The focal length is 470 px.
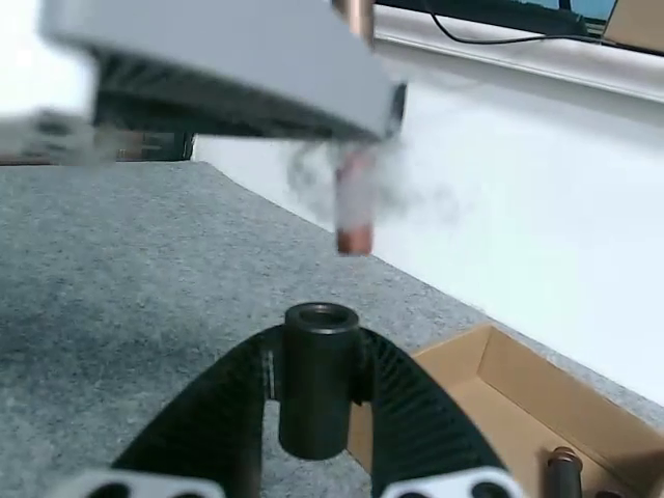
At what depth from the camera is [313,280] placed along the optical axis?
1.664 ft

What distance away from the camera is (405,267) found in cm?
56.7

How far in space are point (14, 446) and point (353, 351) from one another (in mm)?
226

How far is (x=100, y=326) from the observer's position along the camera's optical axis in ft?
1.135

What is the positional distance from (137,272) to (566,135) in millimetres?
415

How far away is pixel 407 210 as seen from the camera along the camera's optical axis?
556mm

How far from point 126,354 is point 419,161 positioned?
0.361 metres

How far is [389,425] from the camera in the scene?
90 millimetres

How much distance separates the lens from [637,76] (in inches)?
15.38

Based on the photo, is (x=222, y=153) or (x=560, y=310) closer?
(x=560, y=310)

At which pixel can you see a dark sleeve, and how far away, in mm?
(316, 374), 113 mm

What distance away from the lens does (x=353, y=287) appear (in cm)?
51.6

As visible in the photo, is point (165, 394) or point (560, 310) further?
point (560, 310)

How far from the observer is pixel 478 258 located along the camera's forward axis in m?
0.506

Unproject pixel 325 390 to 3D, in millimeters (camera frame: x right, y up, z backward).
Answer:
(-5, -35, -114)

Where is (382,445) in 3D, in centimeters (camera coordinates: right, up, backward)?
(0.7, -3.6, -8.6)

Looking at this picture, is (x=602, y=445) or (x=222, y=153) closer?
(x=602, y=445)

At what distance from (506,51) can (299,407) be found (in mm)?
440
